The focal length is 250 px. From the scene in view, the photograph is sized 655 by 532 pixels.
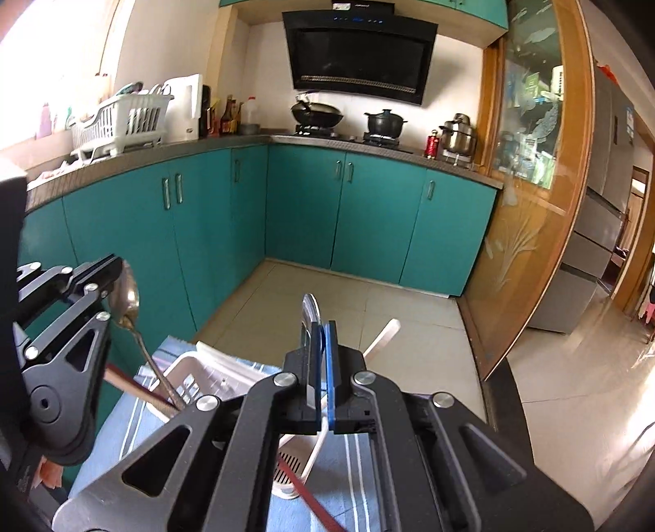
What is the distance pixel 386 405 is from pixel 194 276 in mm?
963

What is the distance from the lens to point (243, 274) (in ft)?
4.330

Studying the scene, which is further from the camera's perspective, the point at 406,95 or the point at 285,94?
the point at 285,94

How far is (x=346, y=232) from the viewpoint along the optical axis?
4.560 ft

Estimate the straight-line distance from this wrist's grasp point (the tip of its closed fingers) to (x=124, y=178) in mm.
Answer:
653

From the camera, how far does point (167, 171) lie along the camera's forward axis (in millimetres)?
610

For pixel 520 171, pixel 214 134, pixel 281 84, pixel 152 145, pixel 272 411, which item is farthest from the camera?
pixel 281 84

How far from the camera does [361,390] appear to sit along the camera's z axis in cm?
7.5

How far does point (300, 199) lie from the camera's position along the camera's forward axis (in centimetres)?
135.1

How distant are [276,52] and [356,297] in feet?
5.983

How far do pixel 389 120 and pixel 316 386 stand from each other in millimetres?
1482

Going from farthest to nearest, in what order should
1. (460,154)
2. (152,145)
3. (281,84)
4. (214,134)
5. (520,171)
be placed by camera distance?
(281,84)
(460,154)
(214,134)
(520,171)
(152,145)

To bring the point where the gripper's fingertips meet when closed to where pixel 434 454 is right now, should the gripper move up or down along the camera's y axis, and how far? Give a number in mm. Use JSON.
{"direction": "down", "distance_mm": 18}

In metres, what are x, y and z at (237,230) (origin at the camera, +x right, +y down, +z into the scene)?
(-0.415, -0.165, 1.150)

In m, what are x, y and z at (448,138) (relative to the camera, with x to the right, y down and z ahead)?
(0.793, -0.810, 1.317)

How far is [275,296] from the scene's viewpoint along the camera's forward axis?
1301mm

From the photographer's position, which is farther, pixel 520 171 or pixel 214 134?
pixel 214 134

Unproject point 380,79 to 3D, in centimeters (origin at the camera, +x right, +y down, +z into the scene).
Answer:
(36.0, -118.4, 125.4)

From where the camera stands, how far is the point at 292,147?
122.0cm

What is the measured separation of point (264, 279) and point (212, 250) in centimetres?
48.2

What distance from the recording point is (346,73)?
127.6 centimetres

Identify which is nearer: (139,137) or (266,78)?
(139,137)

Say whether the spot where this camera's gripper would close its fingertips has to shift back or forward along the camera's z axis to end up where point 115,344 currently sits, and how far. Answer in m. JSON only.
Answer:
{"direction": "forward", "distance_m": 0.373}

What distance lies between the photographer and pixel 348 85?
4.427 feet

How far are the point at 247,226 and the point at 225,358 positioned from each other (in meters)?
1.124

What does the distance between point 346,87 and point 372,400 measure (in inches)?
70.06

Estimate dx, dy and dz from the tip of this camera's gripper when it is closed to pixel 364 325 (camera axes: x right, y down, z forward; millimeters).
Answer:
(195, 257, 1072)
